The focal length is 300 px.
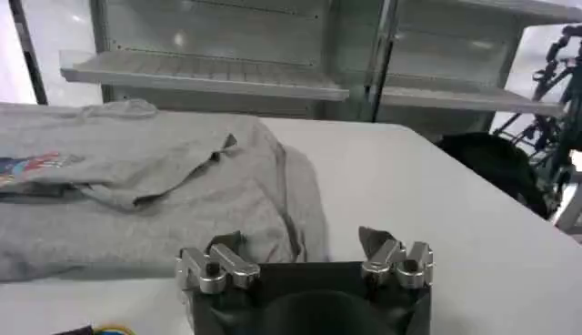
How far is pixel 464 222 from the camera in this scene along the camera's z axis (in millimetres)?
297

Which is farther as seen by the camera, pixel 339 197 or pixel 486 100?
pixel 486 100

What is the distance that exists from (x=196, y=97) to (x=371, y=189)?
1.165 metres

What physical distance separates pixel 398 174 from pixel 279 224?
0.645 ft

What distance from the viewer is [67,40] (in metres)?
1.176

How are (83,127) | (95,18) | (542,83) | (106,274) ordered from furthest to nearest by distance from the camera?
1. (542,83)
2. (95,18)
3. (83,127)
4. (106,274)

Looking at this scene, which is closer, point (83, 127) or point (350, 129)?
point (83, 127)

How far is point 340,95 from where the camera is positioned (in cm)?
107.4

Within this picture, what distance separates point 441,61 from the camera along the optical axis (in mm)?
1459

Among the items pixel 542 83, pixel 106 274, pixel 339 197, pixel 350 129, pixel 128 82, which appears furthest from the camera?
pixel 542 83

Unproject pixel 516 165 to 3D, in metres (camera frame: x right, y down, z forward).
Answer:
(0.882, -0.032, 1.187)

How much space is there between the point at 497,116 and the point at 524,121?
223 millimetres

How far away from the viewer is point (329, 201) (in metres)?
0.302

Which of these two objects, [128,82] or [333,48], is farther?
[333,48]

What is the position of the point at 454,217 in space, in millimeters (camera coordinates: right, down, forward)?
(162, 44, 303)

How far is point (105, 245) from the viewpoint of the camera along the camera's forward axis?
213mm

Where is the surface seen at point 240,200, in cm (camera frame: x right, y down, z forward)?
(-5.0, 2.5, 27.9)

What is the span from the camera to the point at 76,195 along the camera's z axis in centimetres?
26.0

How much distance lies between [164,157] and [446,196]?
314 mm

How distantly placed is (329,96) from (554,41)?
4.540ft

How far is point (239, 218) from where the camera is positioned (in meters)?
0.255

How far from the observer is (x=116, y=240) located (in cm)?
21.8

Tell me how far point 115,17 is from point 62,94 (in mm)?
381
